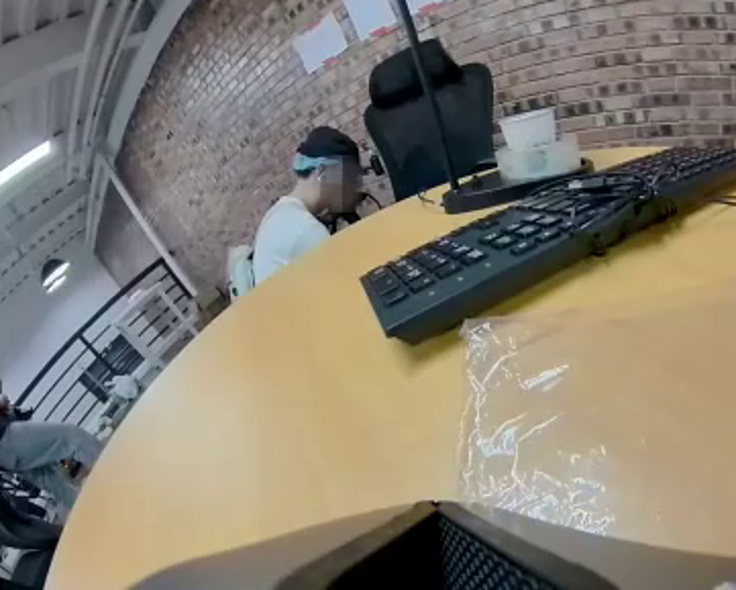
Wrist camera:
Next: the keyboard at (557, 225) or point (396, 476), which is closer to the camera?

point (396, 476)

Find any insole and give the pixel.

Not in this picture.

